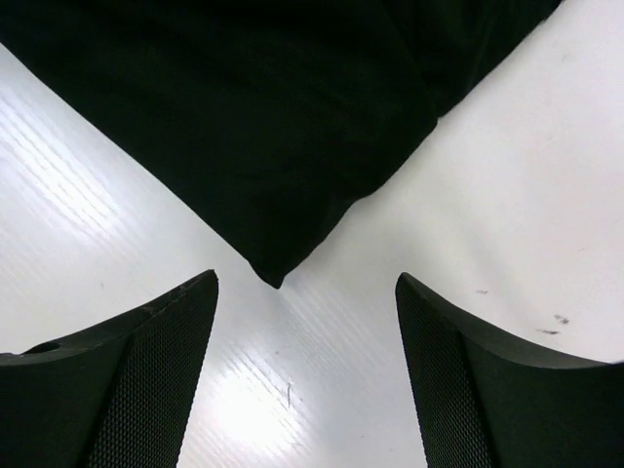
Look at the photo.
the shorts at pixel (263, 146) distance from viewpoint:
183 mm
lens-to-spot at pixel (89, 64) distance:
173 mm
depth to the spot at pixel (216, 326):
220 mm
true distance the spot at pixel (89, 64) to the spot at pixel (216, 326):
146 mm
the spot at pixel (158, 234) distance from lens:
206 mm
the spot at pixel (462, 384) observed depth:
81 mm
